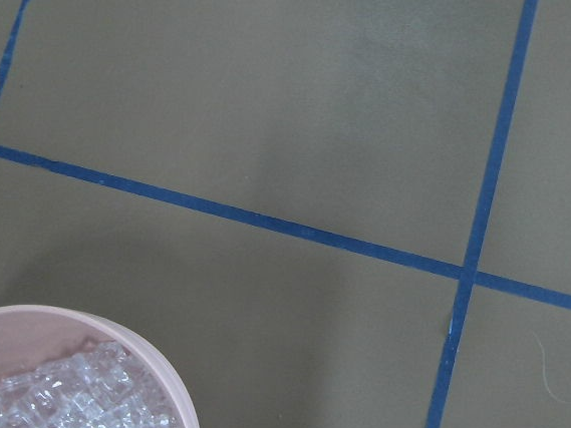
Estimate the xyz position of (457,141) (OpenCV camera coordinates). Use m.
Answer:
(0.130, -0.055, 0.349)

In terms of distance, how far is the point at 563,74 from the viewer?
34.6 cm

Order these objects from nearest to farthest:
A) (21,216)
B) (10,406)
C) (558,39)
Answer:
(10,406)
(558,39)
(21,216)

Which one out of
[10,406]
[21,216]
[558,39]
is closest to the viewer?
[10,406]

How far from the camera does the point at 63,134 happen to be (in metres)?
0.380

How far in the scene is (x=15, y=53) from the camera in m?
0.391

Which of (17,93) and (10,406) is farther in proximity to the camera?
(17,93)

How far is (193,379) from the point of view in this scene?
0.351 meters

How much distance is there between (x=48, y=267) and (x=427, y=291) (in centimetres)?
29.4

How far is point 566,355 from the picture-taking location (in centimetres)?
32.7

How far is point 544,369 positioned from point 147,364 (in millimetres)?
271

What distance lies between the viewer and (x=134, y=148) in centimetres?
37.3

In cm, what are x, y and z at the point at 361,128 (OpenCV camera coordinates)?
(5.9, -6.6, 35.7)

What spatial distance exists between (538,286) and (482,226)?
2.29 inches

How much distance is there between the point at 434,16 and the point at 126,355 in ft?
1.123

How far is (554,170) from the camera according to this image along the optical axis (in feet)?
1.115

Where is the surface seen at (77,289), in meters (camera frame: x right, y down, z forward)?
(-0.162, 0.059, 0.366)

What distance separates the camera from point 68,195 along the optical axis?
1.230 feet

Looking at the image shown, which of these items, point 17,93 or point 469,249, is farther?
point 17,93

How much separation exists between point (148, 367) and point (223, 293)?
104mm

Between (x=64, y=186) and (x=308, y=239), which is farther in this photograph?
(x=64, y=186)

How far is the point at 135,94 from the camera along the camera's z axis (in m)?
0.377

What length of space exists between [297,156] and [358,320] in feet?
0.433
